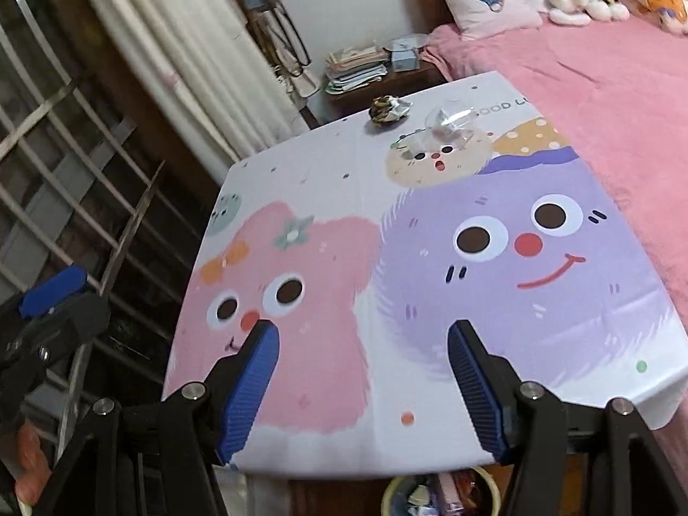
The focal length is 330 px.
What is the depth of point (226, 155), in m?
0.906
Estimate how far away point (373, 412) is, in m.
0.303
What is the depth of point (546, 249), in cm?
33.8
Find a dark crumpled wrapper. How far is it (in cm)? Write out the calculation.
Pixel: (386, 109)
Opposite edges: (370, 106), (407, 116)
Span in the image = √((407 − 370)² + (116 − 106)²) = 38 px
Physical span ≈ 7.3 cm
Distance from the camera = focal length × physical span ÷ span in the image = 330 × 7.3 ÷ 38 = 63.4 cm
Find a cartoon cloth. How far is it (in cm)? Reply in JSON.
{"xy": [352, 199], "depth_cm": 52.4}
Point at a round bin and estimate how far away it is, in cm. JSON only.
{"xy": [441, 511], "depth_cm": 55.2}
